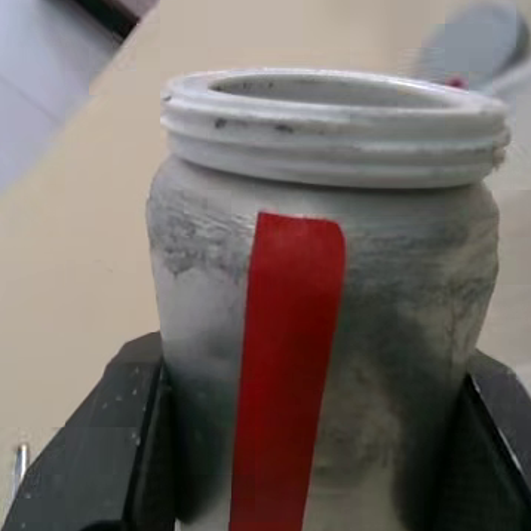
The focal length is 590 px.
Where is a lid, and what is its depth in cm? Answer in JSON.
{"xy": [349, 129], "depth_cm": 5.7}
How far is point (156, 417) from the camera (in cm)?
6.9
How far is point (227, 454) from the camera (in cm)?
7.0
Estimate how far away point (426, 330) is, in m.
0.06
